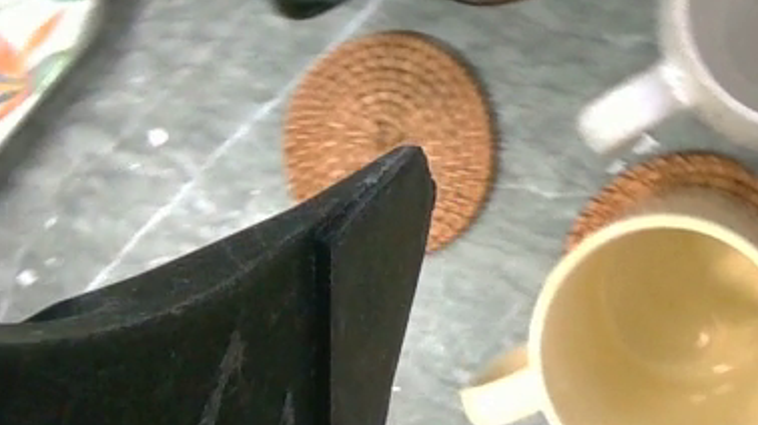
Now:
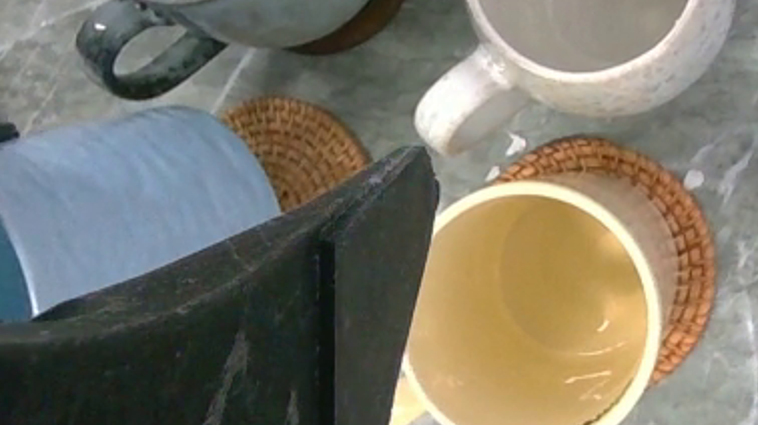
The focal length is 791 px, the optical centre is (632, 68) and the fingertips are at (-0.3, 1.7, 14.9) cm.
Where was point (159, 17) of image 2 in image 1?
out of view
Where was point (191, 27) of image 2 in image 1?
out of view
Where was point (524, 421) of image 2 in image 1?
out of view
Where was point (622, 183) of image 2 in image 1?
[748, 211]
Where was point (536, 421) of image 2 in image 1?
out of view
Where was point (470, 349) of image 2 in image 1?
[580, 359]
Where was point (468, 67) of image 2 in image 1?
[653, 76]
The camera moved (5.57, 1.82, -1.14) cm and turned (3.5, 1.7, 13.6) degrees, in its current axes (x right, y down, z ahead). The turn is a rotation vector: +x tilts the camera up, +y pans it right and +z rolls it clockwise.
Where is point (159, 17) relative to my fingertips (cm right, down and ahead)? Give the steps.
Same point in image 1: out of view, so can't triangulate
Estimated depth: about 28.1 cm
Right of the camera: about -17.0 cm
Down from the camera: about -1.8 cm
Offset = (right, down, depth) - fingertips = (-17.0, -1.8, 28.1) - (-0.3, 1.7, 14.9) = (-16.7, -3.5, 13.2) cm
Between the fingers? no
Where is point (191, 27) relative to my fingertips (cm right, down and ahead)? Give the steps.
Same point in image 1: out of view, so can't triangulate
Estimated depth: about 28.3 cm
Right of the camera = (x - centre x) * depth / focal length = (191 - 632) * 28.3 / 791 = -15.8 cm
Down from the camera = (y - centre y) * depth / focal length = (27 - 68) * 28.3 / 791 = -1.5 cm
Offset = (right, down, depth) - fingertips = (-15.8, -1.5, 28.3) - (-0.3, 1.7, 14.9) = (-15.5, -3.2, 13.4) cm
Between the fingers? no
